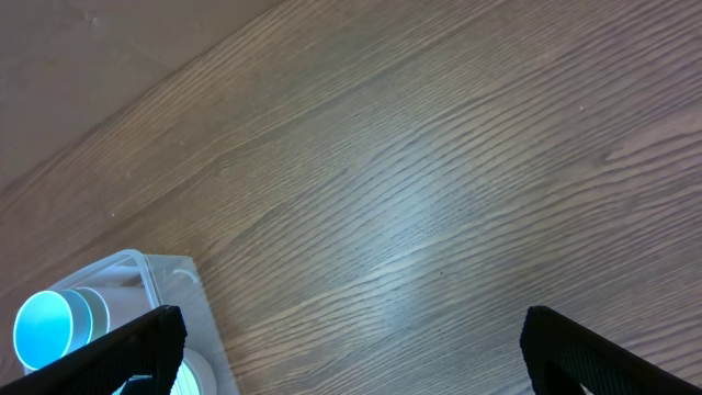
Please estimate how far the surface at [610, 295] lies from the surface at [602, 60].
(A) 342 mm
(B) 240 mm
(C) 169 mm
(D) 119 mm
B

the depth at the surface at [449, 298]?
(A) 213 mm
(B) 687 mm
(C) 382 mm
C

Is the surface at [602, 60] located more distant from the camera compared to the surface at [91, 60]?
(A) No
(B) Yes
A

How far do you reckon the surface at [91, 60] is from the surface at [45, 346]?
(A) 161 mm
(B) 332 mm
B

The surface at [389, 190] closer than 270 mm to the lens?
(A) No
(B) Yes
A

Tell me the distance from the camera to the surface at [610, 295].
(A) 71 mm
(B) 203 mm
(C) 343 mm
(D) 120 mm
C

How much distance separates the camera from the surface at [45, 346]?
(A) 777 mm
(B) 360 mm
B

Distance between the surface at [371, 227] and the surface at [389, 190] please
(A) 48 mm
(B) 83 mm
A

